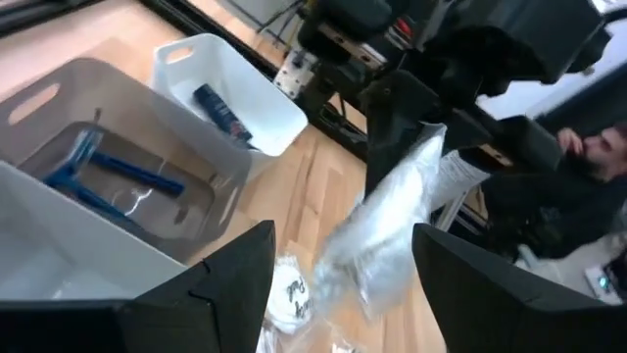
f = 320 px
Which of these is closer to the viewer: the white bin located at column 240, row 93 or point column 513, row 38? -> Depth-wise, of the white bin located at column 240, row 93 and point column 513, row 38, the nearer is point column 513, row 38.
Tell me how far it is between point column 151, row 111 and the white bin located at column 240, row 93. A rough figure will do. -> Taking depth into account, point column 151, row 111 and the white bin located at column 240, row 93 are 172 mm apart.
Which is farther out, point column 34, row 46 or point column 514, row 245? -> Looking at point column 34, row 46 and point column 514, row 245, the one further back is point column 514, row 245.
For this photo, is point column 151, row 111 or point column 167, row 18 closer to the camera? -> Checking point column 151, row 111 against point column 167, row 18, the one with less depth is point column 151, row 111.
